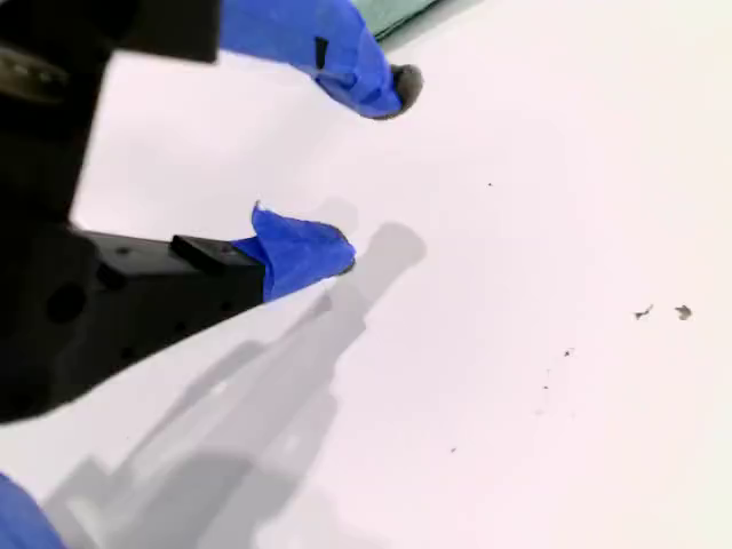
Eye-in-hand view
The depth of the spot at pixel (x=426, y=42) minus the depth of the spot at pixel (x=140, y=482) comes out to 3.5 in.
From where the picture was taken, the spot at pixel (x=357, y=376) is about 5.0 in away.
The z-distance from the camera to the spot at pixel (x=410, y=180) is 6.6 in.
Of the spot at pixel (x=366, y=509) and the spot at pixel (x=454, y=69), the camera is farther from the spot at pixel (x=454, y=69).
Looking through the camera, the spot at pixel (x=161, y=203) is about 7.7 in away.
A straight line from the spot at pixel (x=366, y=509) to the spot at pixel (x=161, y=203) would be 5.8 in long.
